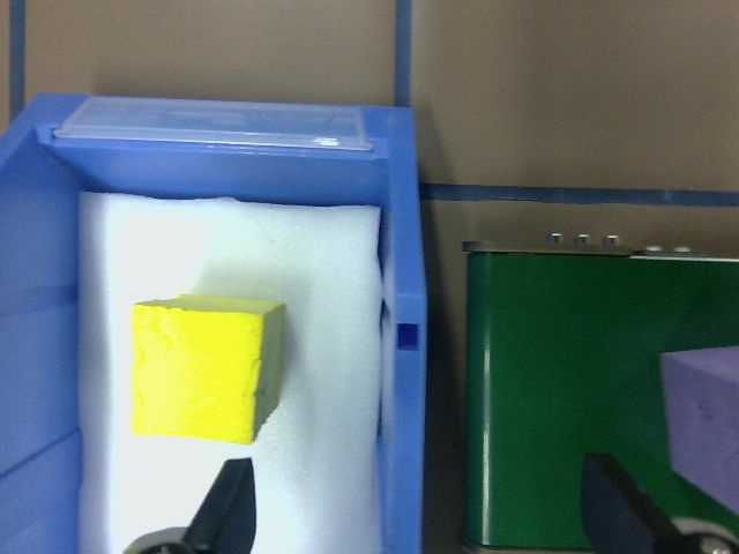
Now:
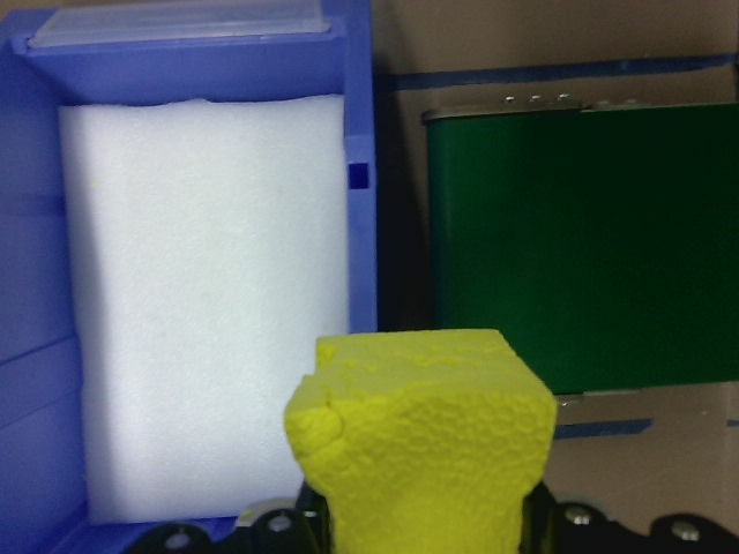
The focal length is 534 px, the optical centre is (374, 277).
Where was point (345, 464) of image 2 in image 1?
out of view
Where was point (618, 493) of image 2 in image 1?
out of view
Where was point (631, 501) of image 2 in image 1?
out of view
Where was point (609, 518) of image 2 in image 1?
on the gripper
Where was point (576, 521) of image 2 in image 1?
on the gripper
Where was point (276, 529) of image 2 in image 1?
on the gripper
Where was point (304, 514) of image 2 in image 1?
on the gripper
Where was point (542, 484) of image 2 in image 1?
on the gripper
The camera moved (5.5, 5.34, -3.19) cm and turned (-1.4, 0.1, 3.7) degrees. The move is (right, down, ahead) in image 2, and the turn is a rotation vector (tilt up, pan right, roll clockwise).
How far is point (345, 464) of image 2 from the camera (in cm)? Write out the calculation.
Match in image 1: out of view, so can't triangulate
Estimated depth: about 12.2 cm
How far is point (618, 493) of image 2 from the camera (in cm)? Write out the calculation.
Match in image 1: out of view, so can't triangulate
Estimated depth: about 37.8 cm
